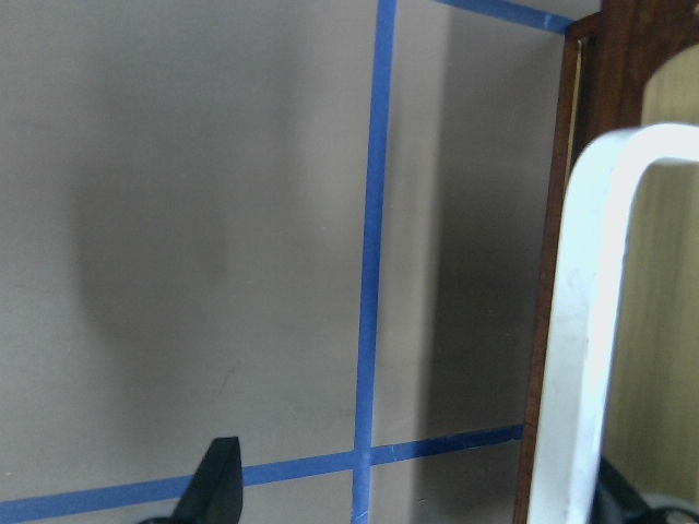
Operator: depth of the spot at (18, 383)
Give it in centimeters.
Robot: 20.1 centimeters.
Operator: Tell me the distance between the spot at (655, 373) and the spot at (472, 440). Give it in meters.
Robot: 0.158 meters.
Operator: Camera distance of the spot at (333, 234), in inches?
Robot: 9.8 inches.
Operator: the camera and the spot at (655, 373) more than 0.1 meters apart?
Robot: Yep.
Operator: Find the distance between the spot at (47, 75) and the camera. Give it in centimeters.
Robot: 19.3 centimeters.
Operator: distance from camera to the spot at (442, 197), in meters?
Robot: 0.271 meters.
